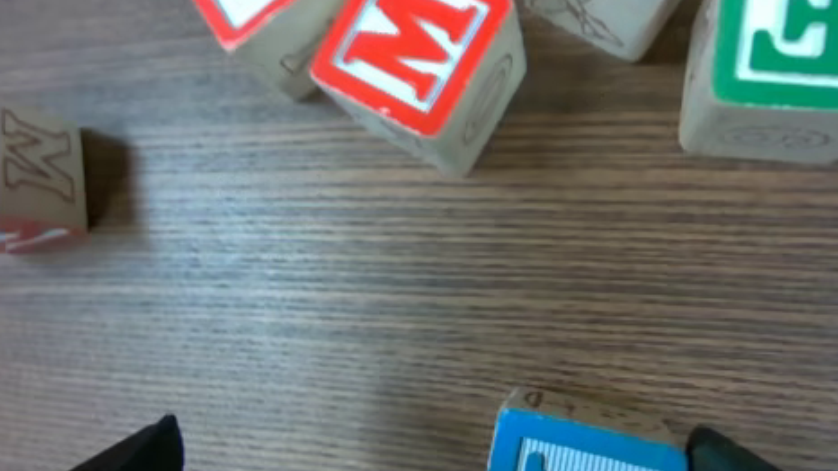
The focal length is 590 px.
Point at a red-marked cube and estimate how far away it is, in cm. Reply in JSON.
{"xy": [419, 63], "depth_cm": 10.8}
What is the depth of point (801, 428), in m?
0.112
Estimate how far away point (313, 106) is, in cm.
14.6
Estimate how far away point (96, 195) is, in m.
0.158
